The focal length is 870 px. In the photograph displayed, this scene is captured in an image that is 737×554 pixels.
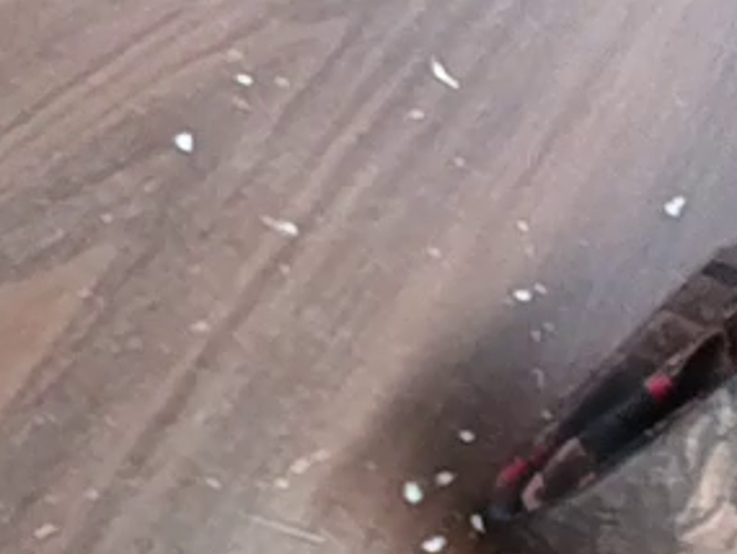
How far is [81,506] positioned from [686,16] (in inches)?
9.04

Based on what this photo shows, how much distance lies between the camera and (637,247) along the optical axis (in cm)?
20.2

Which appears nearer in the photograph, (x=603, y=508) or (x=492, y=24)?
(x=603, y=508)

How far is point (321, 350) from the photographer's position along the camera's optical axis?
0.156m

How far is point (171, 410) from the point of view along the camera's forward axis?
140 millimetres

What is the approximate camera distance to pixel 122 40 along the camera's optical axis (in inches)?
6.63

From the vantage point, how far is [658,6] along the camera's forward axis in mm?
254

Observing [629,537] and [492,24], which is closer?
[629,537]

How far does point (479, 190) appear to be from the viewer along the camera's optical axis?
0.188 meters

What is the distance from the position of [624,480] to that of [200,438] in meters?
0.068

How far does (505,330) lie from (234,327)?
57 millimetres

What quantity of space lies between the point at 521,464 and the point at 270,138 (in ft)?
0.261

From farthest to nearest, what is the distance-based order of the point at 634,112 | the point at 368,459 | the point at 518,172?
the point at 634,112
the point at 518,172
the point at 368,459

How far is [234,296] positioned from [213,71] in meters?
0.051

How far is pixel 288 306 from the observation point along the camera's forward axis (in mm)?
157

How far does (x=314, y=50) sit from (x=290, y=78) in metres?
0.011

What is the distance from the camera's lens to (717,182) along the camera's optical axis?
228 mm

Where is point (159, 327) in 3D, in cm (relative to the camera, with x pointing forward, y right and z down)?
(14.6, -3.6, 0.8)

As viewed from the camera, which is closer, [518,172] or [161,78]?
[161,78]

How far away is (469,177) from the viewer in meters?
0.189

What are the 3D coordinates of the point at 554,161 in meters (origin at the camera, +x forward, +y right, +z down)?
(0.203, 0.044, -0.028)

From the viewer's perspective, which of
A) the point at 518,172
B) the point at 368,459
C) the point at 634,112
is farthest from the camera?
the point at 634,112

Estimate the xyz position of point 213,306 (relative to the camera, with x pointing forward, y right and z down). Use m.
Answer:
(0.151, -0.027, 0.005)
